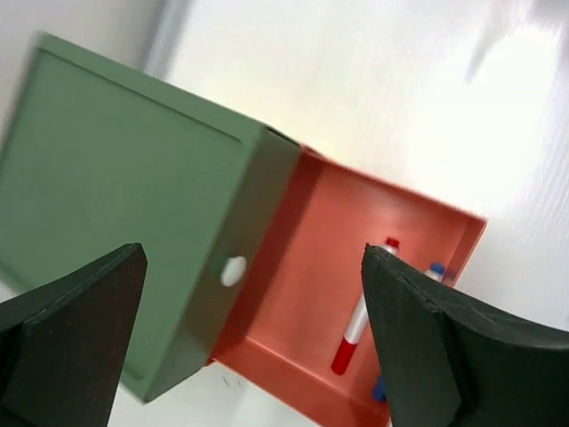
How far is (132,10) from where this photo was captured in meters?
0.52

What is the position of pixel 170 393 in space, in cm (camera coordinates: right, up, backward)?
(-13.8, -21.8, -51.6)

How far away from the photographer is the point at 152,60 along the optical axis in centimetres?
54.4

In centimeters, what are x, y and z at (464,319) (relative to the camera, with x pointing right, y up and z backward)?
(3.4, -2.0, -8.2)

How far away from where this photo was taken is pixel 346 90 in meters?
0.44

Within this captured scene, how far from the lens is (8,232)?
1.017 feet

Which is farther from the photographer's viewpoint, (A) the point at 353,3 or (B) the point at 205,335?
(A) the point at 353,3

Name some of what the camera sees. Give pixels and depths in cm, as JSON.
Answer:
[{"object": "orange-red drawer", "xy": [297, 299], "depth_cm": 37.8}, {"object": "red-capped pen", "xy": [357, 327], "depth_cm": 35.7}]

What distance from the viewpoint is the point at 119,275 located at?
0.13m

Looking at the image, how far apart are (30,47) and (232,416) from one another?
45.6cm

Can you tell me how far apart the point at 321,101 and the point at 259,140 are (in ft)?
0.77

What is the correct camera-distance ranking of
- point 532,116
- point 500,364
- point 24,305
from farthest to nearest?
point 532,116
point 24,305
point 500,364

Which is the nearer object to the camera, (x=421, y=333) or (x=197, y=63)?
(x=421, y=333)

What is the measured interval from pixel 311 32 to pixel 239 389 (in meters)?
0.40

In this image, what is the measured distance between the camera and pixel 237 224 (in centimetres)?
26.2

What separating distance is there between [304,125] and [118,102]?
0.23m

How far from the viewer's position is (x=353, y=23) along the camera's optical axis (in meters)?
0.44

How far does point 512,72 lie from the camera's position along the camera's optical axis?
15.21 inches
